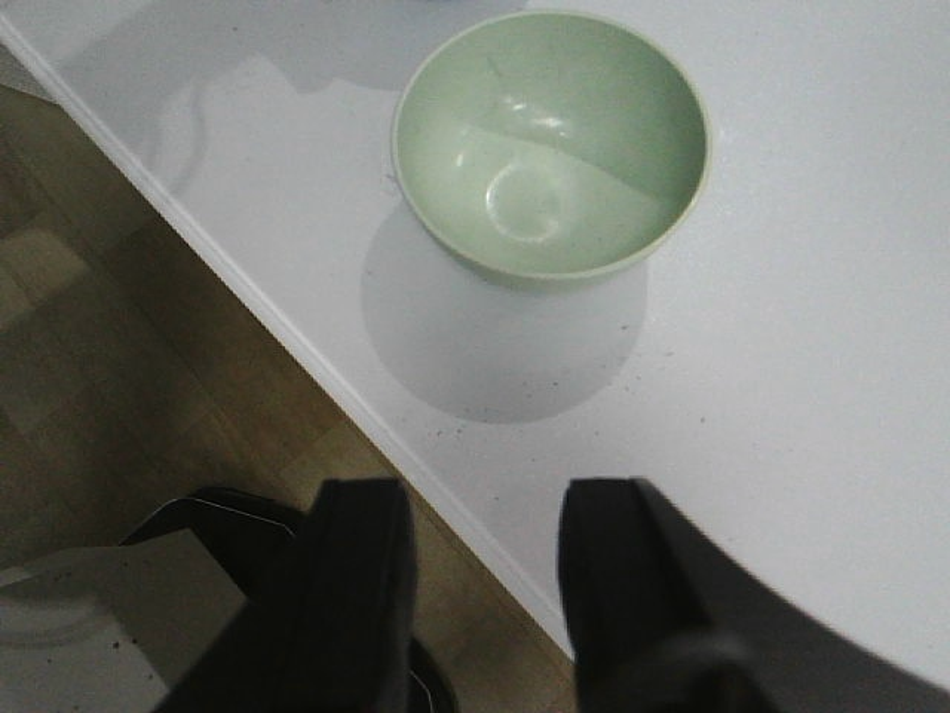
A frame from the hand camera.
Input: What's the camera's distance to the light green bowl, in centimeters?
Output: ~35.7 centimeters
